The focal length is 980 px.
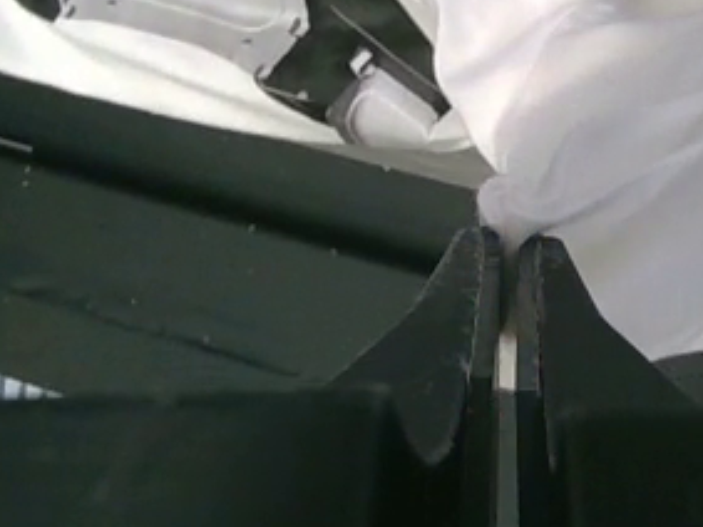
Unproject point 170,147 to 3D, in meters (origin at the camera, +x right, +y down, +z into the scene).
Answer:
(-0.075, -0.050, 0.432)

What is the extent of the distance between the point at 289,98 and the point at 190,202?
0.090 metres

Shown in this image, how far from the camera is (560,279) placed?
0.119 m

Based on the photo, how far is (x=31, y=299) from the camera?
472 mm

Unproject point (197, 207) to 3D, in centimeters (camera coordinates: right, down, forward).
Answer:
(-6.4, -2.5, 43.7)

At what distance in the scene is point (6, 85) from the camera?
45.1 centimetres

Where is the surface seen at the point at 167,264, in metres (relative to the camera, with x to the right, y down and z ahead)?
(-0.077, -0.001, 0.444)

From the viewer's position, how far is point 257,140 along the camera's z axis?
1.363 ft

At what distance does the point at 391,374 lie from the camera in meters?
0.092

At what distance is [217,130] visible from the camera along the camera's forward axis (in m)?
0.421

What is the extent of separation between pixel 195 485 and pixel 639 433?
0.016 meters

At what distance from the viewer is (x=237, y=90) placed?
1.234 ft

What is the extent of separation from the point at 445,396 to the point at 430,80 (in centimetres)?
27.3

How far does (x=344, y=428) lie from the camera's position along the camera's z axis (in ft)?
0.131

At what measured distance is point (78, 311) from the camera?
46.6 cm

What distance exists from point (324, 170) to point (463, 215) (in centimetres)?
6.1

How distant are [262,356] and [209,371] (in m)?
0.026
